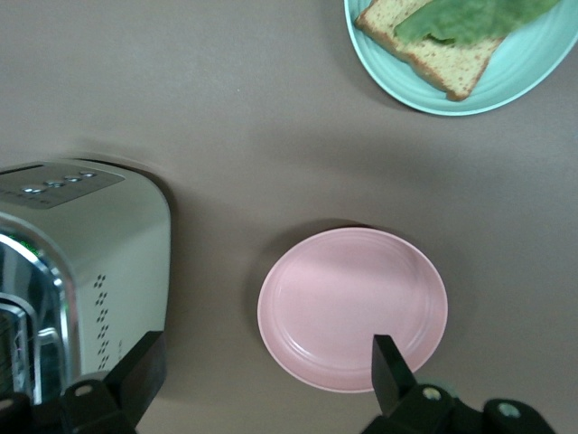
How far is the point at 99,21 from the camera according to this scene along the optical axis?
0.31 metres

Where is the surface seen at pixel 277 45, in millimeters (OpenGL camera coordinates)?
(-13, 158, -315)

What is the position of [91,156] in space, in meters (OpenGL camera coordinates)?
(-0.203, 0.065, -0.352)

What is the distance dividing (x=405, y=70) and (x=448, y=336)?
290 millimetres

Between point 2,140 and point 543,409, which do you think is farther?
point 543,409

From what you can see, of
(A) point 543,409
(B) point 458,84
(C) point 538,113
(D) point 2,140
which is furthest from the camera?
(A) point 543,409

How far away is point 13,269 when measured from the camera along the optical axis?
0.19m

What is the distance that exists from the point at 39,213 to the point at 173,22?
0.21 meters

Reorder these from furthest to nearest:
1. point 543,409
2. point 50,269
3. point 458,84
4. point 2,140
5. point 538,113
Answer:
point 543,409 > point 2,140 > point 538,113 > point 458,84 > point 50,269

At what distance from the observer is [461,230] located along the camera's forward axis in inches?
14.13

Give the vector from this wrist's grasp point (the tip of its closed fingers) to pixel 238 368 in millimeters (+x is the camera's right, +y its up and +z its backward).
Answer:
(-54, -116, -257)

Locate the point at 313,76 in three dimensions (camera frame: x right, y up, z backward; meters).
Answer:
(0.020, 0.133, -0.321)

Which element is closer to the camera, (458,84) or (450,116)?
(458,84)

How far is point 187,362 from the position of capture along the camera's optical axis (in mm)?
422

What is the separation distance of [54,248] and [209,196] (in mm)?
173

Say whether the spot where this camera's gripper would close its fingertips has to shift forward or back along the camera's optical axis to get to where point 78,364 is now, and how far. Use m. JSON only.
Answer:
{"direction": "forward", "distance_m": 0.056}

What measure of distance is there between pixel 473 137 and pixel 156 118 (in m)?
0.30

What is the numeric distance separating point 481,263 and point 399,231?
0.10m

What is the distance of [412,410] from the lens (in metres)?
0.10

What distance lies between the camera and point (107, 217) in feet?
0.83

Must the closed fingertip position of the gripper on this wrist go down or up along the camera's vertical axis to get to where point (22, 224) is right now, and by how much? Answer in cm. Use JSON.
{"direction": "up", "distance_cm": 6.0}

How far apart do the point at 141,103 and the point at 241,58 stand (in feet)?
0.35

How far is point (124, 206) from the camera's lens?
27.8 cm

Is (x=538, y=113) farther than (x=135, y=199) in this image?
Yes

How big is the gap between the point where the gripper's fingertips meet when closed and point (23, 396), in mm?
93

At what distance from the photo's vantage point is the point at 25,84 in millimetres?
333

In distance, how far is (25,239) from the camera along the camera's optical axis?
0.630ft
